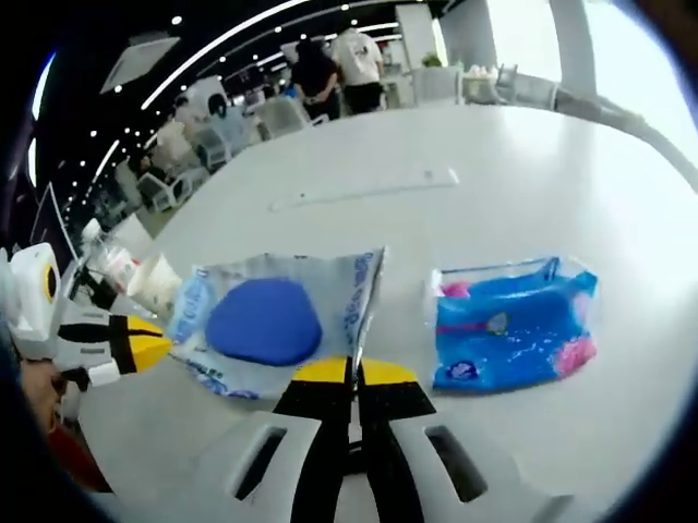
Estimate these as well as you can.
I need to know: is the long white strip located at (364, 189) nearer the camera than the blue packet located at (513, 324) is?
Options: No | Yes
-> No
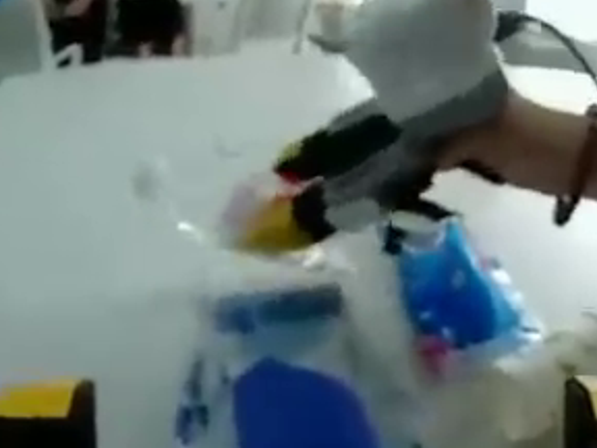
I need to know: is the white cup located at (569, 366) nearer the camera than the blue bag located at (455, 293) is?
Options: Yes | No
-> Yes
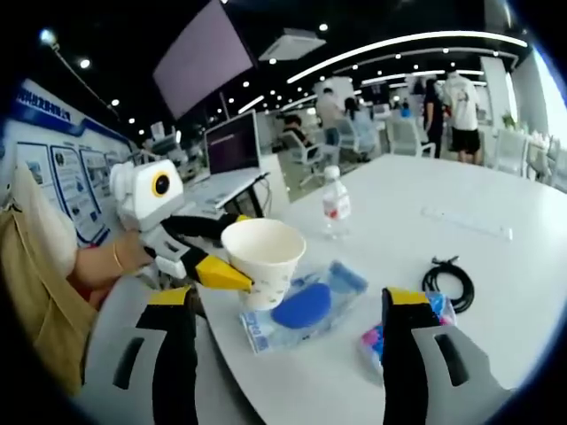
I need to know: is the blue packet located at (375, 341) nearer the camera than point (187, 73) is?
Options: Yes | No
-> Yes
